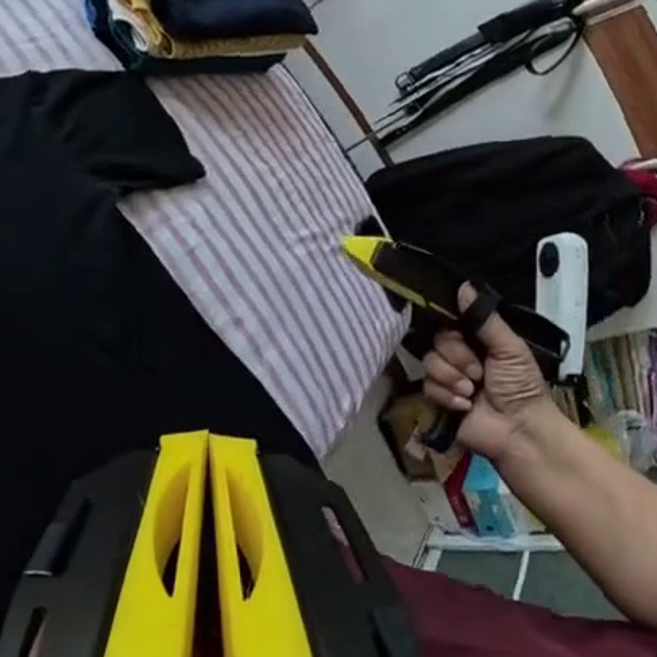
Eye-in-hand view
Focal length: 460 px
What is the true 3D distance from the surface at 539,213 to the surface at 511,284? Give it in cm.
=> roughly 21.7 cm
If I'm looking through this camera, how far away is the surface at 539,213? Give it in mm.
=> roughly 1202 mm
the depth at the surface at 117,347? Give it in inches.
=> roughly 16.2 in
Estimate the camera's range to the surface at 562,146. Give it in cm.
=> roughly 112.3 cm
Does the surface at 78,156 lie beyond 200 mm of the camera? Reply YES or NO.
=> YES
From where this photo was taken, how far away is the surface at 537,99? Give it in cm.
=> roughly 116.2 cm
